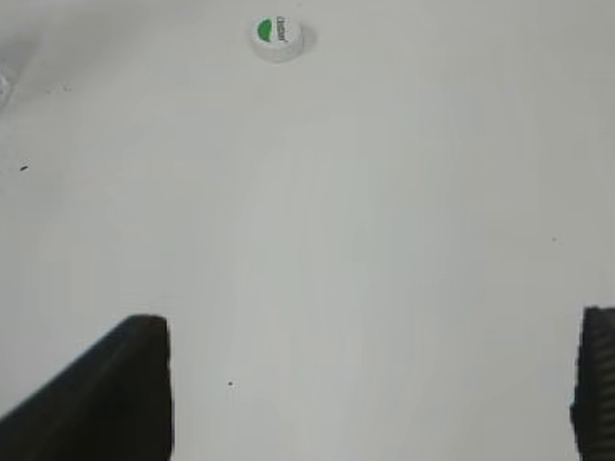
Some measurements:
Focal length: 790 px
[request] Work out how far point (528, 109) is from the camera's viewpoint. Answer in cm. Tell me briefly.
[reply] Seen from the camera, point (528, 109) lies at a depth of 45.2 centimeters.
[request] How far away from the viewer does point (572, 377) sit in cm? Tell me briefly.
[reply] From where the picture was taken, point (572, 377) is about 35.8 centimeters away.
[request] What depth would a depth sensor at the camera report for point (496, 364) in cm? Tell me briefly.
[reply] Point (496, 364) lies at roughly 36.3 centimeters from the camera.
